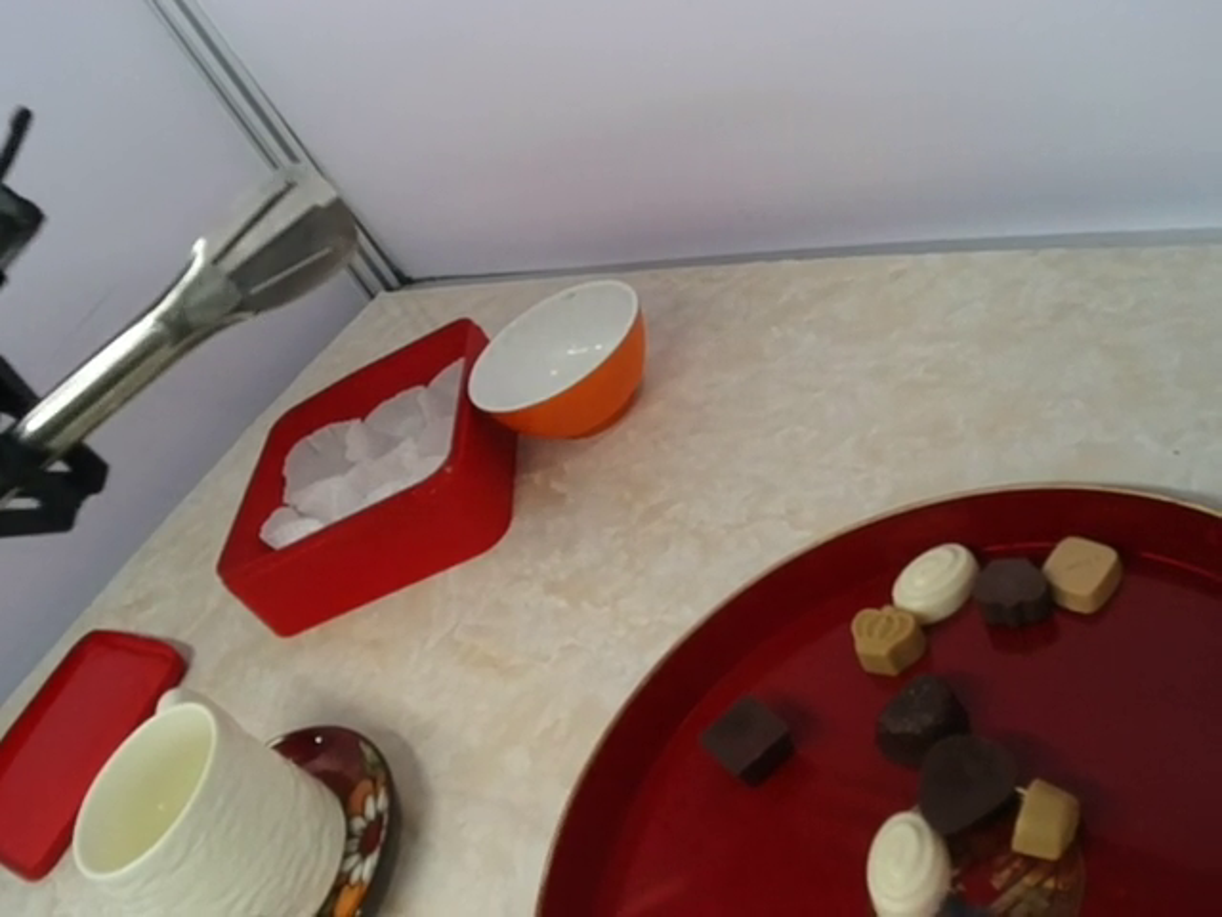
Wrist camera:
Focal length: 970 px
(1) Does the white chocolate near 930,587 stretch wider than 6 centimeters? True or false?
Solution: False
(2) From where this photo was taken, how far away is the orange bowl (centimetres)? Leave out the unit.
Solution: 61.7
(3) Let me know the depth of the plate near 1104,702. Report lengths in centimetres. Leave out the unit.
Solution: 30.6
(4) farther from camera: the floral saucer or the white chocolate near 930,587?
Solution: floral saucer
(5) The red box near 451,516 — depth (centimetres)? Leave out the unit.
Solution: 53.9
